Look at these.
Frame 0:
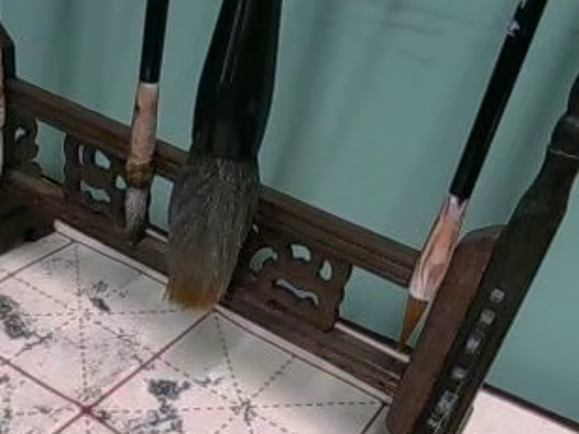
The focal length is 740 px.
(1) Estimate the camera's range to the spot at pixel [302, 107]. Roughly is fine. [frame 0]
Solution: Along the camera's viewing axis, the spot at pixel [302, 107] is 370 mm out.
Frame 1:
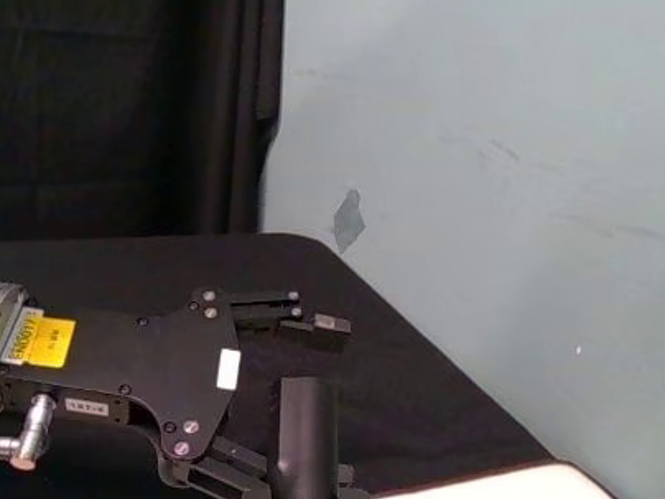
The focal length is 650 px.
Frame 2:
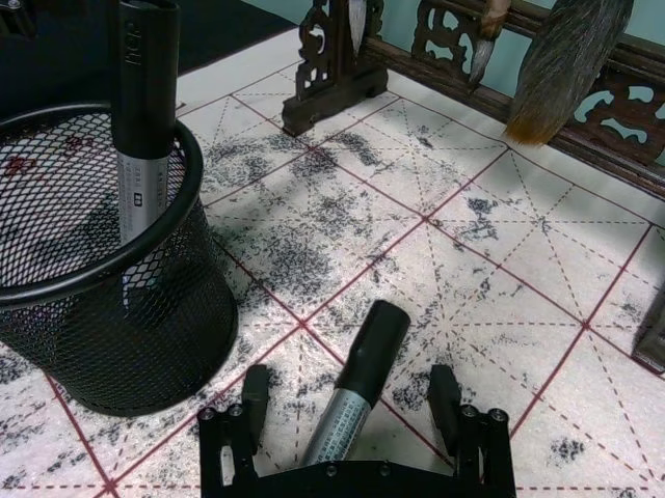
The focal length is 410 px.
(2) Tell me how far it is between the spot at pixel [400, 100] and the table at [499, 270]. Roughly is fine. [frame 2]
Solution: Measured point to point, the spot at pixel [400, 100] and the table at [499, 270] are 171 mm apart.
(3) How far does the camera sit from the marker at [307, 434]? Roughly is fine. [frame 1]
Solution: The marker at [307, 434] has a depth from the camera of 155 mm.
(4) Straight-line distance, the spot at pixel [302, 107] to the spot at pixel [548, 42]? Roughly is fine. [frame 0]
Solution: Straight-line distance, the spot at pixel [302, 107] to the spot at pixel [548, 42]: 110 mm.
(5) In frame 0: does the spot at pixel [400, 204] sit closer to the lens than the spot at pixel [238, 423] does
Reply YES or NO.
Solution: NO
